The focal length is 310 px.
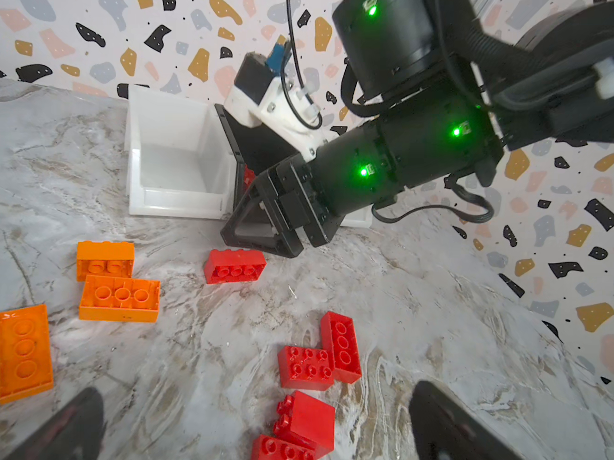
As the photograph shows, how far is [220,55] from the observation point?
554mm

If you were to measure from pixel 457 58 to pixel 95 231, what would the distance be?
0.34 meters

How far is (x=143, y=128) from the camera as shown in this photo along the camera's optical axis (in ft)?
1.39

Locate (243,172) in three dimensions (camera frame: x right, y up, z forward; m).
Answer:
(-0.082, 0.066, 0.382)

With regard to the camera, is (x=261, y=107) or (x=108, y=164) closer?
(x=261, y=107)

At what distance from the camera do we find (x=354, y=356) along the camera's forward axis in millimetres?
341

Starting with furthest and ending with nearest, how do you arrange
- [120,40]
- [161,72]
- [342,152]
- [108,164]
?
[161,72] > [120,40] > [108,164] > [342,152]

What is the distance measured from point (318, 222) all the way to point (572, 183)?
65.6cm

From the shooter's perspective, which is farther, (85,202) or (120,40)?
(120,40)

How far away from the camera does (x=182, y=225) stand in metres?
0.37

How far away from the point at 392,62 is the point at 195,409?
0.909 ft

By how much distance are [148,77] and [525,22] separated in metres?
0.75

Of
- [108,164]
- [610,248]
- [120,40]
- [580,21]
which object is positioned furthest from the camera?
[610,248]

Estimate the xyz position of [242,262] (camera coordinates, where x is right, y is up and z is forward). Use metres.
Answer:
(-0.073, -0.034, 0.337)

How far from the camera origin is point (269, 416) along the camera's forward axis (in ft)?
0.90

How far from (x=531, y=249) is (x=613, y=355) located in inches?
7.86

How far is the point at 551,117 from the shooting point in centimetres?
17.8

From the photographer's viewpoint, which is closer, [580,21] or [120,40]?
[580,21]

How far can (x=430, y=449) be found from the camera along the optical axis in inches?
3.54

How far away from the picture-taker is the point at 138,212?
1.036 ft

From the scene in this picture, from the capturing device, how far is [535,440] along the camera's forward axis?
42.2cm

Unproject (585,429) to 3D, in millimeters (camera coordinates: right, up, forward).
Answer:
(366, -248, 484)

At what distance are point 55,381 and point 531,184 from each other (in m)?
0.83
